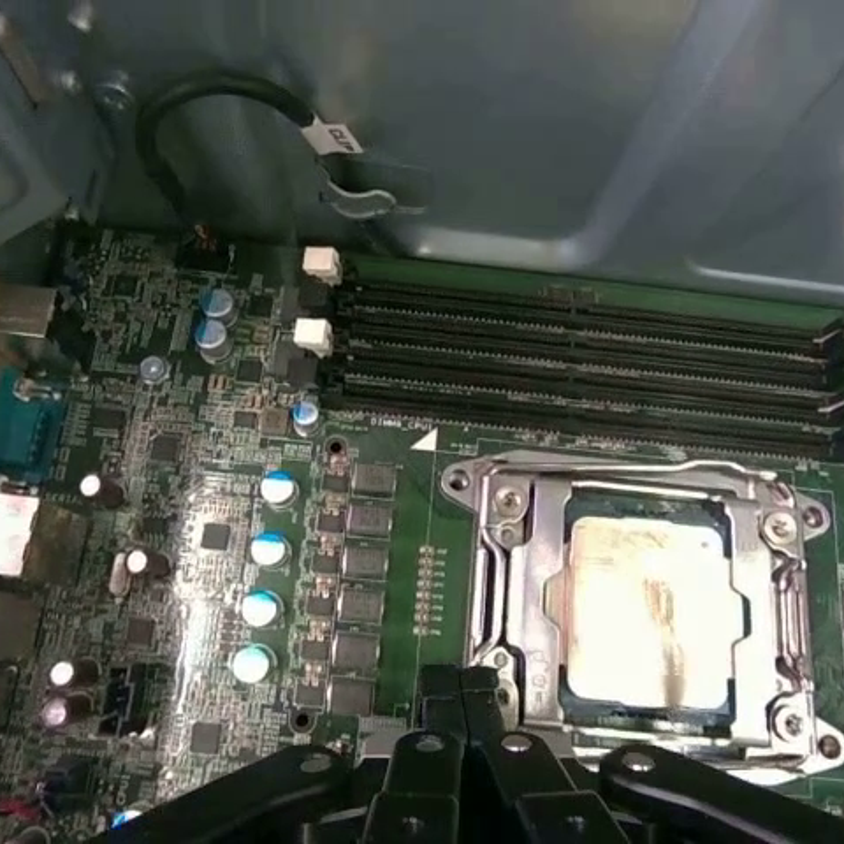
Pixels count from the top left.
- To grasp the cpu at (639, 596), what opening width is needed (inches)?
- 2 in.
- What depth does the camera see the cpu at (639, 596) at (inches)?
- 7 in.
